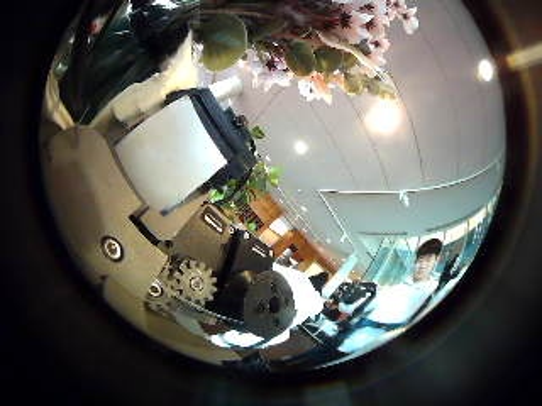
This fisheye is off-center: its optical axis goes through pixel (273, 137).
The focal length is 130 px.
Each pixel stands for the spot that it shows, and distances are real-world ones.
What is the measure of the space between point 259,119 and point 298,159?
1.56 metres

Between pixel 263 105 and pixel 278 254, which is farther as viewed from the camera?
pixel 278 254

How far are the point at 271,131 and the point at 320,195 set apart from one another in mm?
2085

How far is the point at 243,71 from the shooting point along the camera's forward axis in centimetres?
320.3

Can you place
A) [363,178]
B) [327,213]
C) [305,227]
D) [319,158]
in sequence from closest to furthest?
[363,178] < [319,158] < [327,213] < [305,227]

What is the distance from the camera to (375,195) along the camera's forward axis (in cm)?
168.3

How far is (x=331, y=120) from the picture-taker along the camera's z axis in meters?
1.85

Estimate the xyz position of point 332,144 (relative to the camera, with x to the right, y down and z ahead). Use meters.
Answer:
(0.998, 0.118, 2.030)

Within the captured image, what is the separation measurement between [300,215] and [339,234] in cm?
183.4

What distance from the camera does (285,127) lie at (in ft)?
9.39

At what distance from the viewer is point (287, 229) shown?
6.34 m

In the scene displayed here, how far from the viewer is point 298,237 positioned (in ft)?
20.34

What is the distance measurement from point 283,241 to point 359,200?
20.292 ft

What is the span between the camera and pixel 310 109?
2.07 meters

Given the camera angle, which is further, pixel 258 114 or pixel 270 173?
pixel 258 114

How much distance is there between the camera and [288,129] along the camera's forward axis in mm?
2799

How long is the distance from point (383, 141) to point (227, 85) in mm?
3817

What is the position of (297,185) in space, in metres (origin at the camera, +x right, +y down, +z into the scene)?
(0.721, 1.432, 3.680)

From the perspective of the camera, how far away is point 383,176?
146.0 centimetres

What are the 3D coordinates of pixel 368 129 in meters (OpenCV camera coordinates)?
(1.232, -0.106, 1.418)

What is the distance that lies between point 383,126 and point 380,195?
1.24 meters

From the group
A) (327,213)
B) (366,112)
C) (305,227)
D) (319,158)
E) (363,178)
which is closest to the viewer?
(366,112)

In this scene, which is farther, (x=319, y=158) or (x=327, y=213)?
(x=327, y=213)
